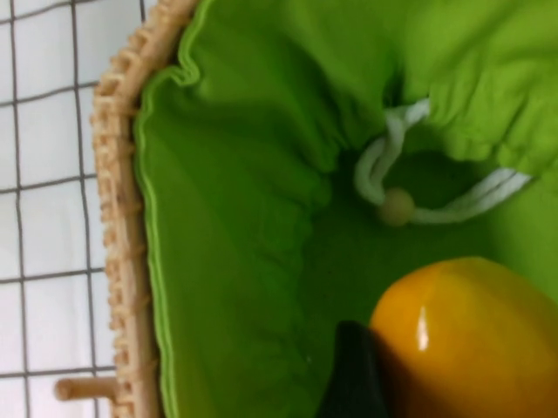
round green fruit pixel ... No round green fruit in view.
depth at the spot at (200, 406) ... 129 mm.
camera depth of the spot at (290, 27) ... 150 mm.
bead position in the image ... (397, 206)
